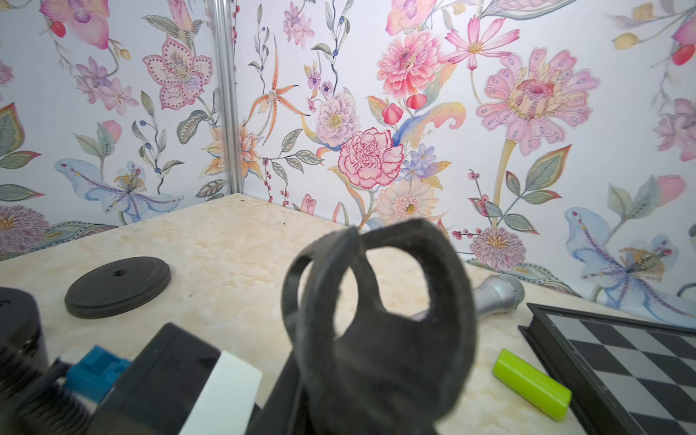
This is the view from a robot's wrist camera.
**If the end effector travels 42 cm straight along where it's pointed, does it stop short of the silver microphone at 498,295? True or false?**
false

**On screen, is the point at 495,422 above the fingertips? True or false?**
False.

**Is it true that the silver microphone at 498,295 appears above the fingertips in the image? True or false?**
True.

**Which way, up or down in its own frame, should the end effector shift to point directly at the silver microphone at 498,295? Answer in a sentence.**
For pointing at the silver microphone at 498,295, the required vertical shift in the end effector's frame is down.

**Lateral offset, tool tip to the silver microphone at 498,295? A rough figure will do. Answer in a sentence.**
The off-center distance of the silver microphone at 498,295 from the gripper centerline is 22 cm to the right.

